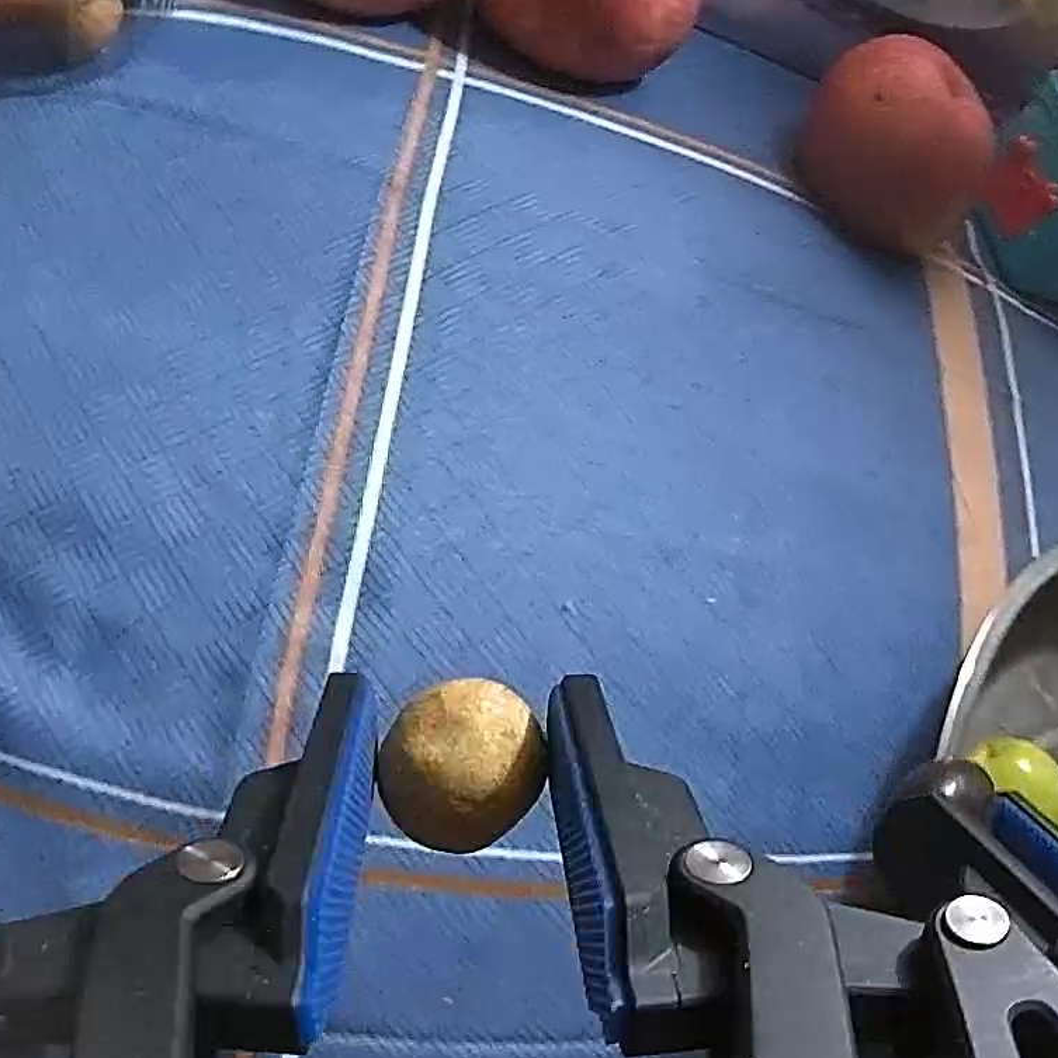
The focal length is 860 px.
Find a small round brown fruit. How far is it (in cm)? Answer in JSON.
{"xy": [461, 783], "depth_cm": 11.3}
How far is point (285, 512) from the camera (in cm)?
19.5
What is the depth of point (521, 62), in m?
0.28
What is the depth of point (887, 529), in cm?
24.5
